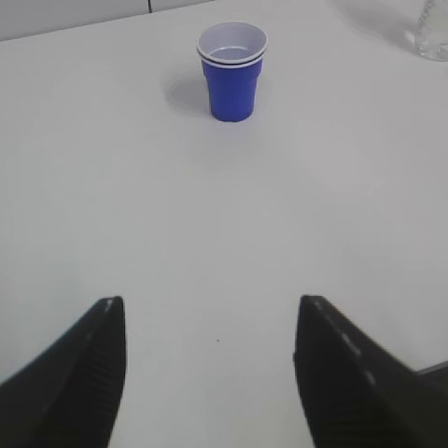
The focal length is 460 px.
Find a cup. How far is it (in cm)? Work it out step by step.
Pixel: (232, 69)
Edges: (216, 119), (236, 21)
Size in pixels = sqrt((236 - 216)^2 + (119 - 21)^2) = 100 px
Physical size ≈ 10.5 cm
Distance from the camera = focal length * physical size / size in pixels = 460 * 10.5 / 100 = 48.3 cm
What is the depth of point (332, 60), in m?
0.582
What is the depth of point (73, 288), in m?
0.395
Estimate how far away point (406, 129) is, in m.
0.498
